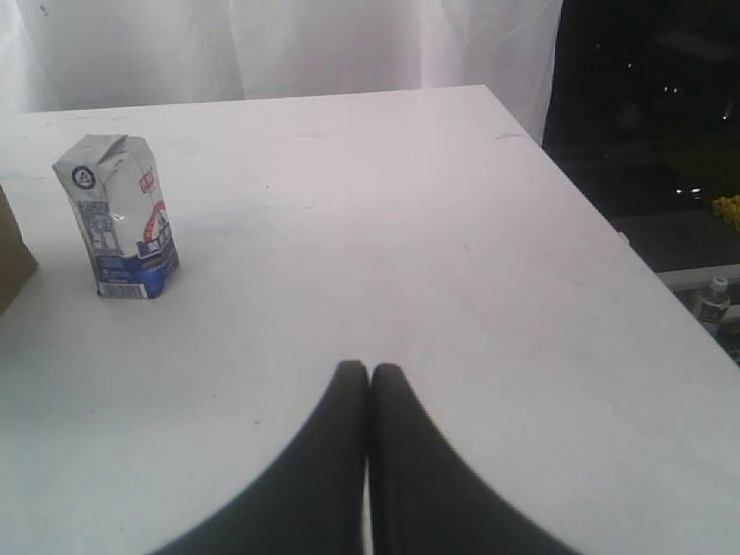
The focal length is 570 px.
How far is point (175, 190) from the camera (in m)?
0.529
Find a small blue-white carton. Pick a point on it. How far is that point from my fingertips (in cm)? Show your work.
Where the fingertips would meet: pixel (366, 401), depth ≈ 12.0 cm
Small blue-white carton: pixel (117, 219), depth ≈ 36.3 cm
Ahead = object depth - fingertip depth = 36.3 - 12.0 = 24.3 cm
Right of the fingertips ≈ -15.9 cm
Down from the fingertips ≈ -5.2 cm
Total distance = √(ahead² + right² + down²) = √(24.3² + (-15.9)² + (-5.2)²) = 29.5 cm
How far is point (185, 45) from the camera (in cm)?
74.6
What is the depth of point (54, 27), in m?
0.706
